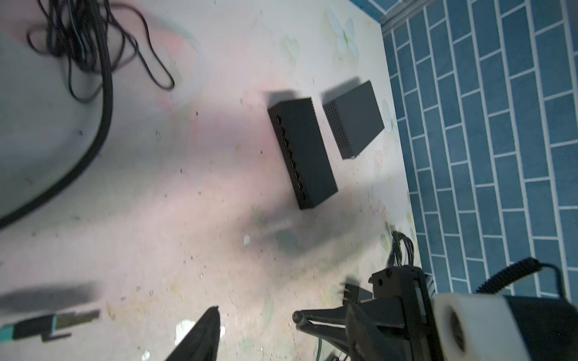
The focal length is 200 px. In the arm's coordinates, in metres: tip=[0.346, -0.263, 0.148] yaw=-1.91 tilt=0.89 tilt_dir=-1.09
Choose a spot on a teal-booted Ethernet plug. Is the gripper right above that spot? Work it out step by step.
Teal-booted Ethernet plug: pixel (59, 322)
Spot straight below the gripper: (188, 270)
Offset right in the picture ≈ -0.083 m
Offset up in the picture ≈ -0.019 m
Picture right, in the arm's axes = (cos(yaw), sin(yaw)) = (cos(-1.91), sin(-1.91)) = (-0.333, -0.943)
Picture up, in the arm's axes = (-sin(yaw), cos(yaw)) = (0.943, -0.333)
Move = offset right × picture right + offset up × picture up = -0.083 × (-0.333, -0.943) + (-0.019) × (0.943, -0.333) = (0.010, 0.085) m
Target = tip + move = (0.346, -0.263) + (0.010, 0.085) = (0.356, -0.178) m
Distance to move = √(0.010² + 0.085²) = 0.086 m
Lined up (within 0.02 m)? 0.086 ≥ 0.02, so no
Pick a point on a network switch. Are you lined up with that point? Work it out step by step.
Network switch: pixel (308, 149)
Spot straight below the gripper: (188, 270)
Offset right in the picture ≈ 0.143 m
Offset up in the picture ≈ 0.138 m
Picture right, in the arm's axes = (cos(yaw), sin(yaw)) = (cos(-1.91), sin(-1.91)) = (-0.333, -0.943)
Picture up, in the arm's axes = (-sin(yaw), cos(yaw)) = (0.943, -0.333)
Move = offset right × picture right + offset up × picture up = 0.143 × (-0.333, -0.943) + 0.138 × (0.943, -0.333) = (0.083, -0.181) m
Target = tip + move = (0.346, -0.263) + (0.083, -0.181) = (0.429, -0.444) m
Distance to move = √(0.083² + (-0.181)²) = 0.199 m
Lined up (within 0.02 m)? 0.199 ≥ 0.02, so no
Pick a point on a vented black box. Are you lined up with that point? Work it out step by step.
Vented black box: pixel (353, 122)
Spot straight below the gripper: (188, 270)
Offset right in the picture ≈ 0.265 m
Offset up in the picture ≈ 0.216 m
Picture right, in the arm's axes = (cos(yaw), sin(yaw)) = (cos(-1.91), sin(-1.91)) = (-0.333, -0.943)
Picture up, in the arm's axes = (-sin(yaw), cos(yaw)) = (0.943, -0.333)
Move = offset right × picture right + offset up × picture up = 0.265 × (-0.333, -0.943) + 0.216 × (0.943, -0.333) = (0.115, -0.322) m
Target = tip + move = (0.346, -0.263) + (0.115, -0.322) = (0.461, -0.585) m
Distance to move = √(0.115² + (-0.322)²) = 0.342 m
Lined up (within 0.02 m)? 0.342 ≥ 0.02, so no
